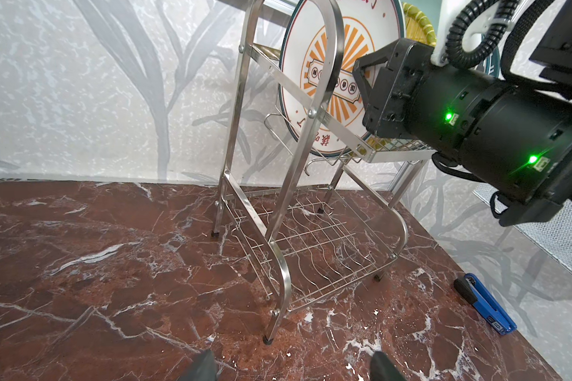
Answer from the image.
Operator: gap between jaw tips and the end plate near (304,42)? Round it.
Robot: About 14 in.
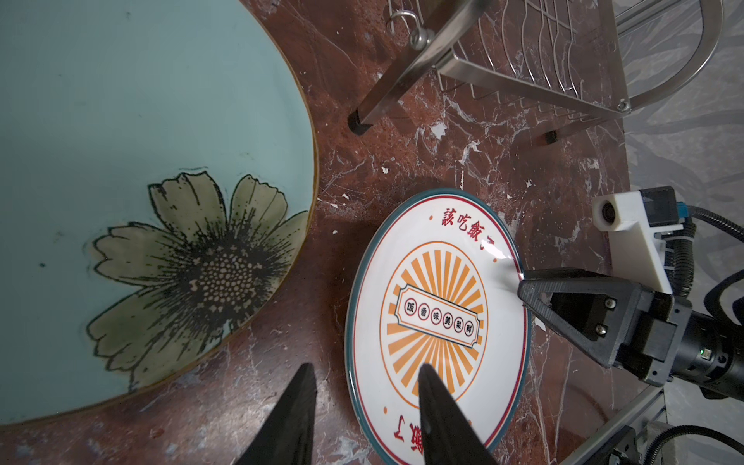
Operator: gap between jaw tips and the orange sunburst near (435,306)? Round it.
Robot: About 5 in.
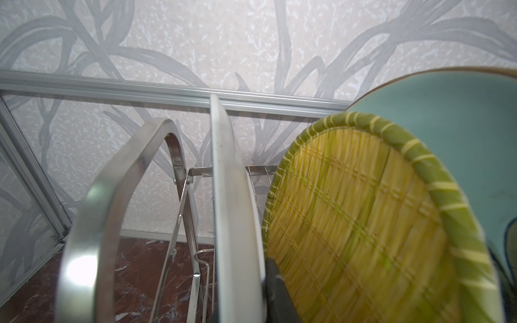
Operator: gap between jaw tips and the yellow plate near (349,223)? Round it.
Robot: About 3 in.
